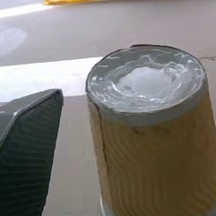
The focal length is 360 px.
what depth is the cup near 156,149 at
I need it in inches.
Roughly 5.9in
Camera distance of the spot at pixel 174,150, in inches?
Roughly 5.9in
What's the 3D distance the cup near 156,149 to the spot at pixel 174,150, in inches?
Roughly 0.3in
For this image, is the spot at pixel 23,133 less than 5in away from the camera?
Yes
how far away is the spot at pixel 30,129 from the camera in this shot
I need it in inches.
Roughly 3.3in
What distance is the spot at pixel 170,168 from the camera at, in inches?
Roughly 6.1in
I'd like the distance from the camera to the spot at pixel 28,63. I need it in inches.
Roughly 14.8in
